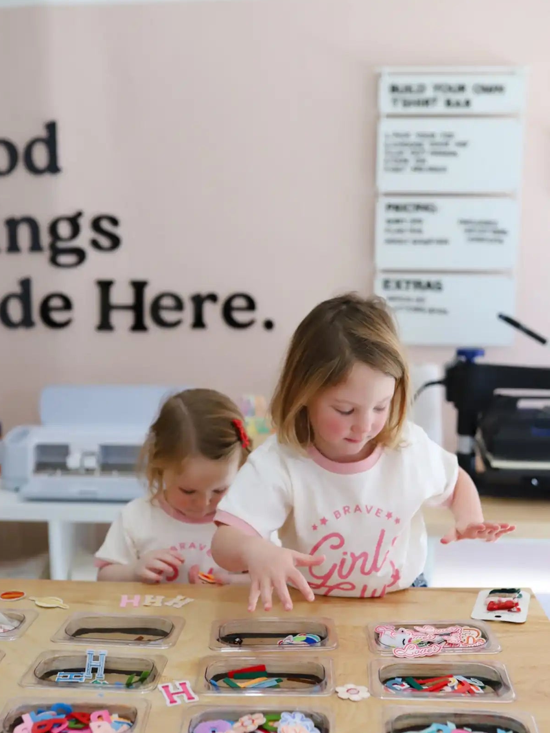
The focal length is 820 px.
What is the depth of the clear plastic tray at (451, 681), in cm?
90.9
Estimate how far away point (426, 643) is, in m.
0.971
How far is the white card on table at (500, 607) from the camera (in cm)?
106.3
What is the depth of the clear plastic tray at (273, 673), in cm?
92.8
